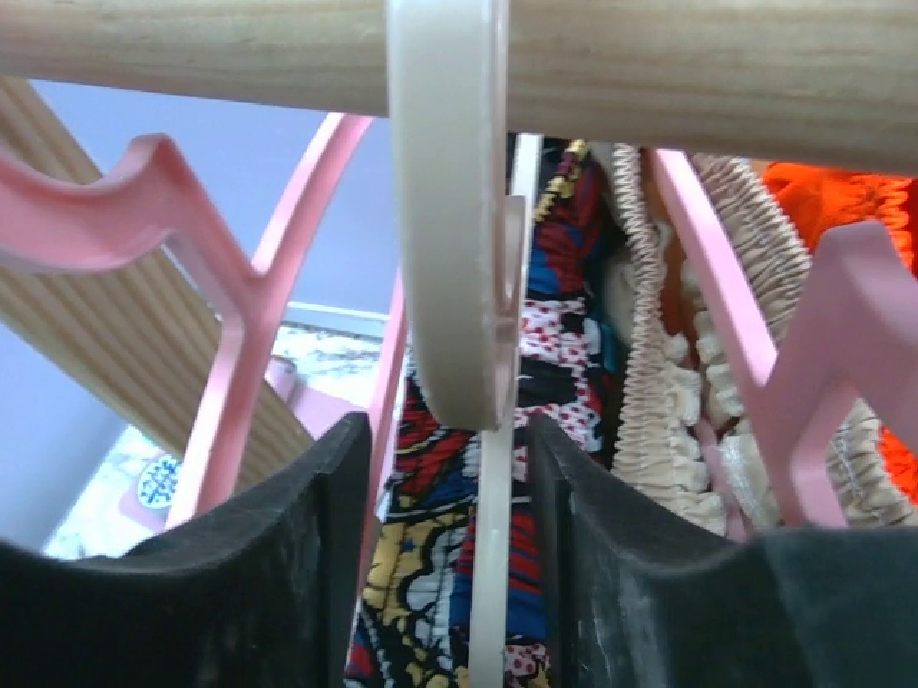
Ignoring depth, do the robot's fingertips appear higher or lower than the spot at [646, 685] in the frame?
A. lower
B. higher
B
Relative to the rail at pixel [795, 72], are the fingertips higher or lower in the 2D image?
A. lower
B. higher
A
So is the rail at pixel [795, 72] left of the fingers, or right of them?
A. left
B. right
B
